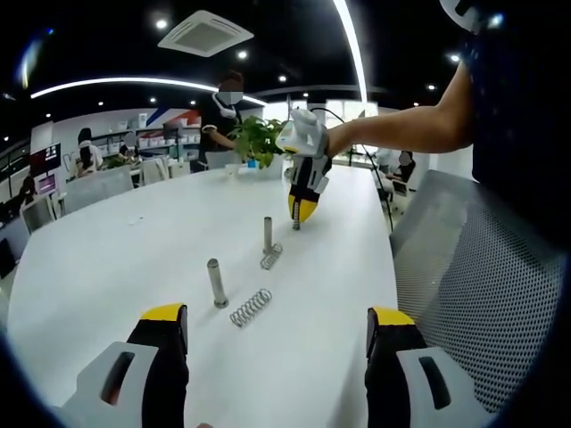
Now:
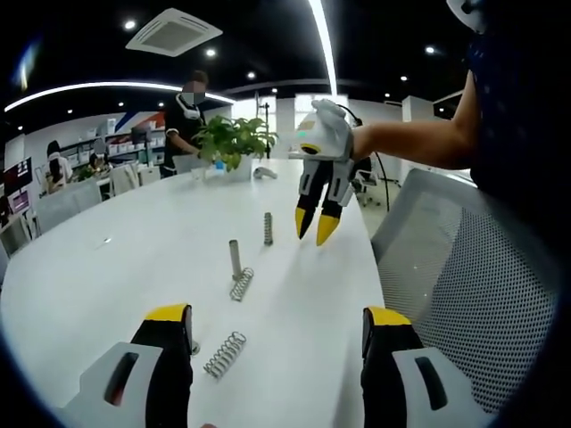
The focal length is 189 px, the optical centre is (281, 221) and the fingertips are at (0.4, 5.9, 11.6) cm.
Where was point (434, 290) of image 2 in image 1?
[440, 287]
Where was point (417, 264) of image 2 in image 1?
[428, 263]
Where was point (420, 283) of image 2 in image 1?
[431, 281]
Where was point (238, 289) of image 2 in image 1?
[267, 260]
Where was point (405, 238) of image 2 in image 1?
[419, 238]
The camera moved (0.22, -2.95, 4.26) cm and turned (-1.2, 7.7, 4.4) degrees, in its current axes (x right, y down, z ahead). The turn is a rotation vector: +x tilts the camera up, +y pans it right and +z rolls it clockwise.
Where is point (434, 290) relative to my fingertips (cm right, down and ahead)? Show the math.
In image 1: (440, 287)
Lens distortion: too large to triangulate
Estimated depth ≈ 17.1 cm
Right of the camera ≈ 19.5 cm
Down from the camera ≈ 8.8 cm
Offset = (right, down, depth) - fingertips = (19.5, 8.8, 17.1) - (0.4, 5.9, 11.6) = (19.1, 2.9, 5.5) cm
Between the fingers? no
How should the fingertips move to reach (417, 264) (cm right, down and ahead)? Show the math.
In image 1: (428, 263)
Lens distortion: too large to triangulate
Estimated depth ≈ 22.7 cm
Right of the camera ≈ 20.5 cm
Down from the camera ≈ 6.5 cm
Offset = (right, down, depth) - fingertips = (20.5, 6.5, 22.7) - (0.4, 5.9, 11.6) = (20.1, 0.6, 11.1) cm
Between the fingers? no
